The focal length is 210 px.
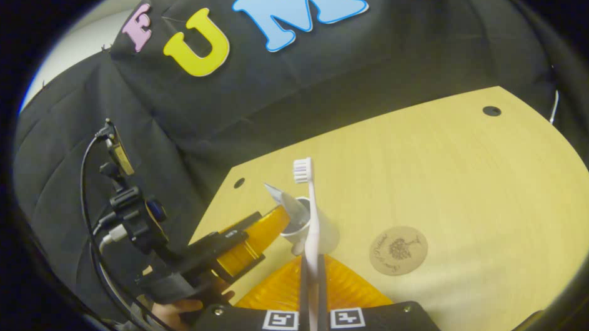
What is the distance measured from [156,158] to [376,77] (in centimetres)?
105.9

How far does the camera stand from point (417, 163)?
0.378 metres

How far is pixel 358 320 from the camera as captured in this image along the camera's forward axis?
55 millimetres

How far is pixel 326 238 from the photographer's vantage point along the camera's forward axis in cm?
30.6

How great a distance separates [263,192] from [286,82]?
406 mm

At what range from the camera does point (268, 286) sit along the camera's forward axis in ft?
0.316

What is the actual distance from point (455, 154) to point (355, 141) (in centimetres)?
29.8

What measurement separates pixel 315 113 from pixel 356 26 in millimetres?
359

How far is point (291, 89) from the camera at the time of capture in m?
0.618

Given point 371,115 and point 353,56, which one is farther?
point 371,115

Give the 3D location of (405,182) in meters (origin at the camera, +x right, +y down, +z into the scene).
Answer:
(0.222, 0.038, 0.360)

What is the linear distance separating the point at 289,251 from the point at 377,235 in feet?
0.583

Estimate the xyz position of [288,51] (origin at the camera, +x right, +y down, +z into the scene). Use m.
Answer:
(-0.025, -0.398, 0.525)

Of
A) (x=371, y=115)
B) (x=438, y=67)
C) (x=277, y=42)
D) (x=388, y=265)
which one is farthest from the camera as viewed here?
(x=371, y=115)

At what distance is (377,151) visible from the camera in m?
0.485

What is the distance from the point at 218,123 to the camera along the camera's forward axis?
0.804 meters

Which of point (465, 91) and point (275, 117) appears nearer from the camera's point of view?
point (465, 91)

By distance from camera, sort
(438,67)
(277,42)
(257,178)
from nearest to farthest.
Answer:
(438,67)
(277,42)
(257,178)

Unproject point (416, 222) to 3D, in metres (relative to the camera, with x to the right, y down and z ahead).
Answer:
(0.203, 0.106, 0.278)

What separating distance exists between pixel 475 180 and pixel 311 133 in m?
0.554

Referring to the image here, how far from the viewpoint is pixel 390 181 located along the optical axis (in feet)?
1.262

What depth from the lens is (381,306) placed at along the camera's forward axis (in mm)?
60

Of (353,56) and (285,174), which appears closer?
(353,56)
